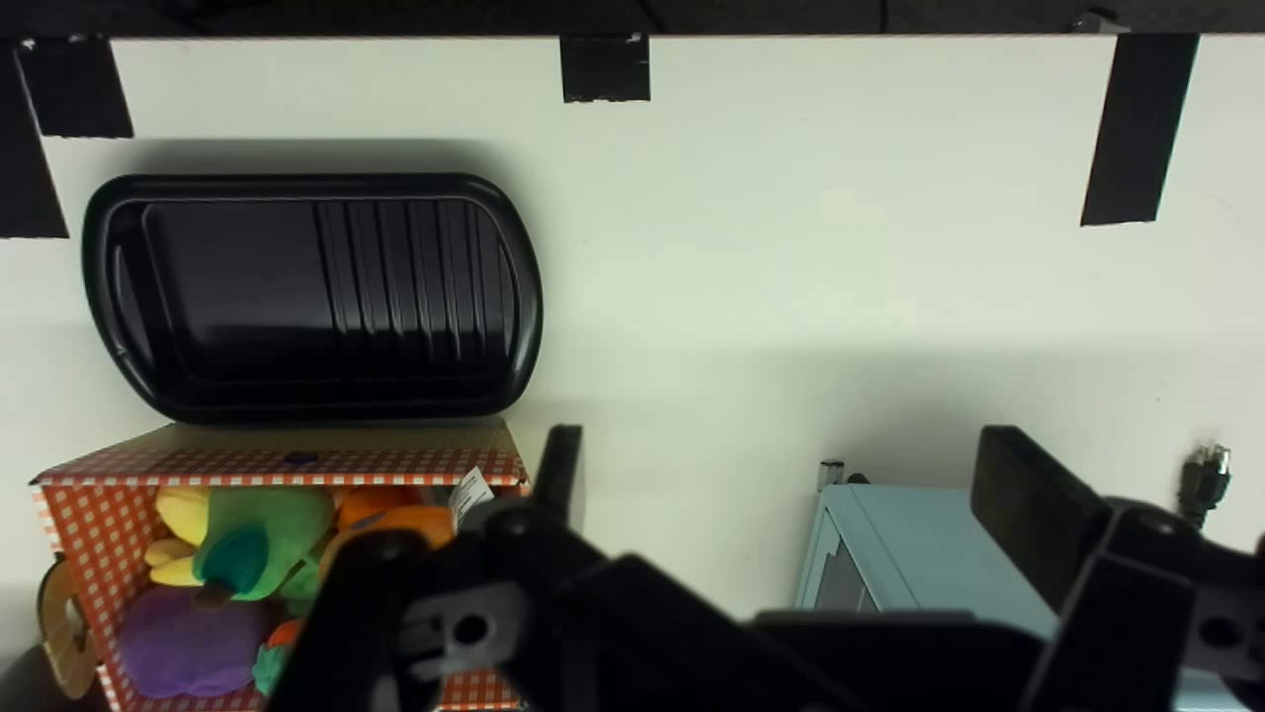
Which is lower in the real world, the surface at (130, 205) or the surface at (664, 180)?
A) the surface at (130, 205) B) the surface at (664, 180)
B
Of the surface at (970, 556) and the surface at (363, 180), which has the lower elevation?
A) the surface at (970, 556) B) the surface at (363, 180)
B
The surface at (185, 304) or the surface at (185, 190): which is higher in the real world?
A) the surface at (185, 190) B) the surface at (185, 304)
A
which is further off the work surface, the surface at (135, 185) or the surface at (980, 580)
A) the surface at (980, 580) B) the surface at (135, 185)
A
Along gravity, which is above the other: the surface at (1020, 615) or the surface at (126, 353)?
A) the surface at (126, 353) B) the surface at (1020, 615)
B
